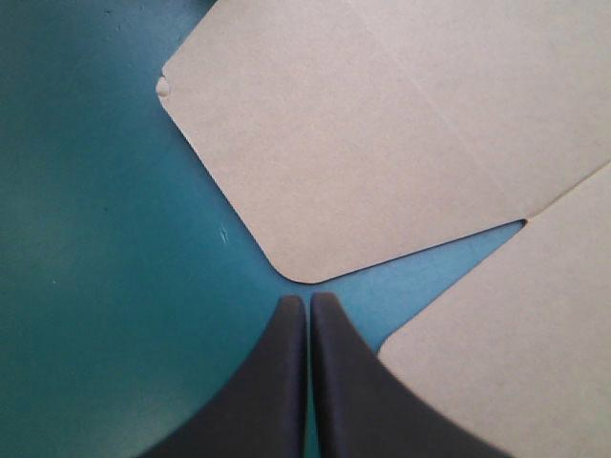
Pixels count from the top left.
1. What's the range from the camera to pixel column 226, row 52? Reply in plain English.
The distance between the lens and pixel column 226, row 52 is 23.2 cm.
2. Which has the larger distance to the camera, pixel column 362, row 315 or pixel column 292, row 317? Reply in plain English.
In terms of distance to the camera, between pixel column 362, row 315 and pixel column 292, row 317 the larger belongs to pixel column 362, row 315.
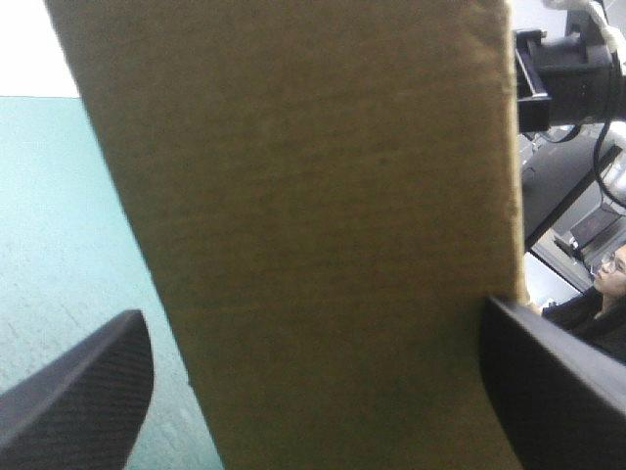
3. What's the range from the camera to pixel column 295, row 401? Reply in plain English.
The distance between the lens and pixel column 295, row 401 is 13.8 cm.
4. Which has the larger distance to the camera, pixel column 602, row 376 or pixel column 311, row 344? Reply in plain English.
In terms of distance to the camera, between pixel column 602, row 376 and pixel column 311, row 344 the larger belongs to pixel column 311, row 344.
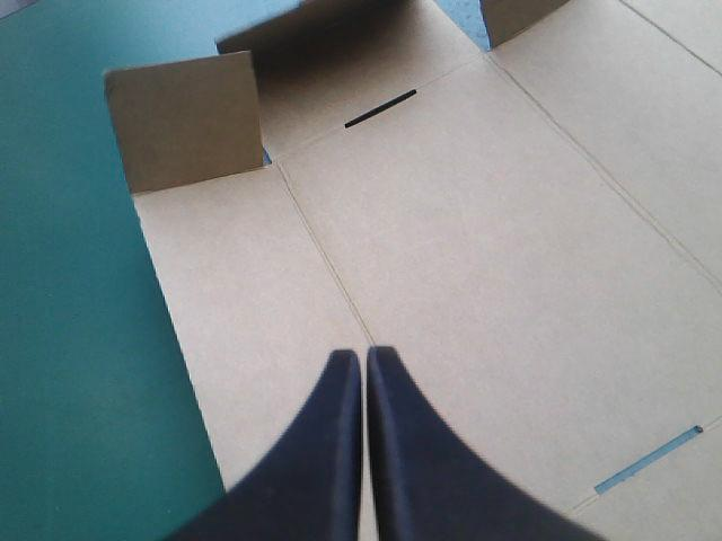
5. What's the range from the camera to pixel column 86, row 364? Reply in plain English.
The distance between the lens and pixel column 86, row 364 is 35.4 cm.
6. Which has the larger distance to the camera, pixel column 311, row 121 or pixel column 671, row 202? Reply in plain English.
In terms of distance to the camera, between pixel column 311, row 121 and pixel column 671, row 202 the larger belongs to pixel column 311, row 121.
